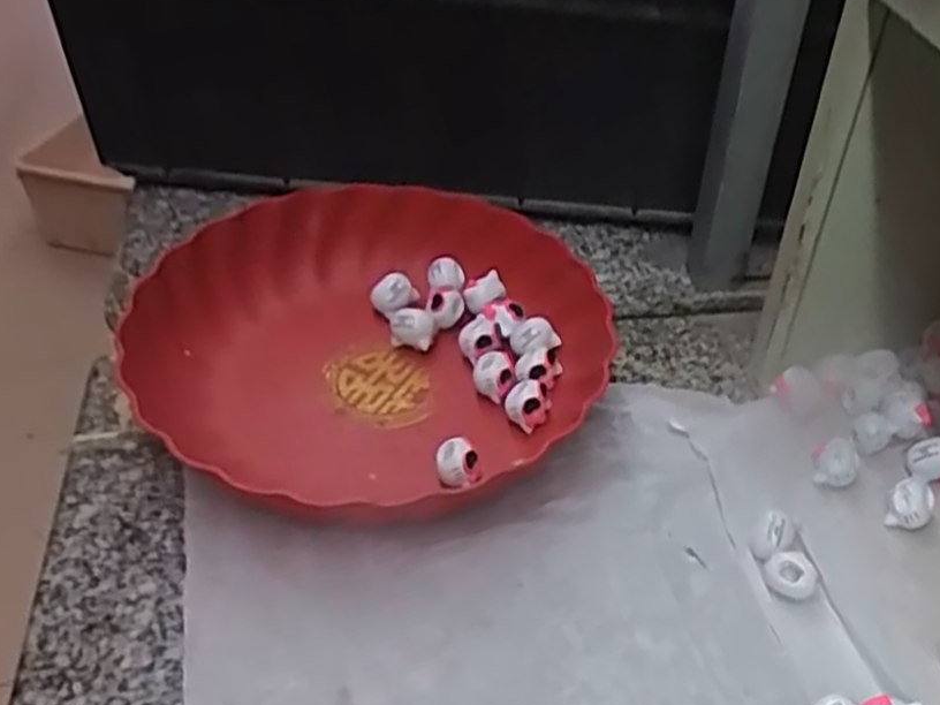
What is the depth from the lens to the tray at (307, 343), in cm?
49.1
